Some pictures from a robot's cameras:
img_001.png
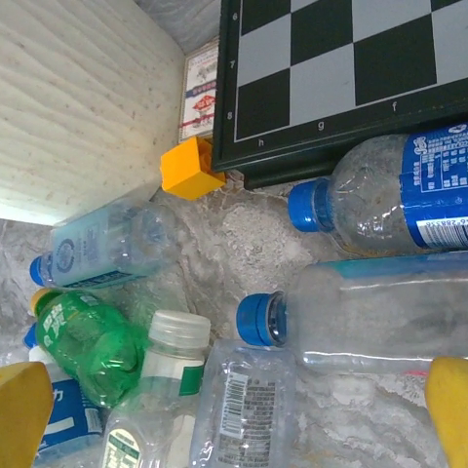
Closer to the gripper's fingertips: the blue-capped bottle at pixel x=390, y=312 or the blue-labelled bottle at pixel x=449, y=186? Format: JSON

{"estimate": "blue-capped bottle"}

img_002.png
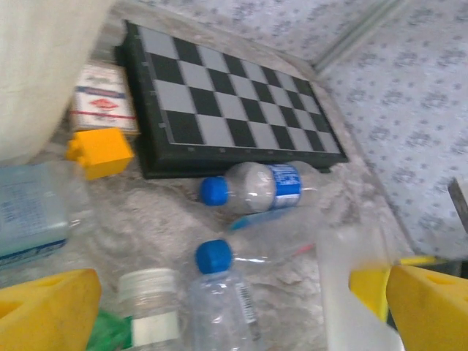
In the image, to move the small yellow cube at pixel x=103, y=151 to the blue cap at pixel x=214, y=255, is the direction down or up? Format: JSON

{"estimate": "down"}

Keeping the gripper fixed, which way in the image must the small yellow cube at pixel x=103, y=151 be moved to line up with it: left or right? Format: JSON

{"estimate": "right"}

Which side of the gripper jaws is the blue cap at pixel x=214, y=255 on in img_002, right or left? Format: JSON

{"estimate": "left"}

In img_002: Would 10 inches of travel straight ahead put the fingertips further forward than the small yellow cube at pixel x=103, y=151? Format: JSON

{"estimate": true}

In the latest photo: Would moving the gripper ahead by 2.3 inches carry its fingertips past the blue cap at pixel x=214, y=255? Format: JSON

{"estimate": false}

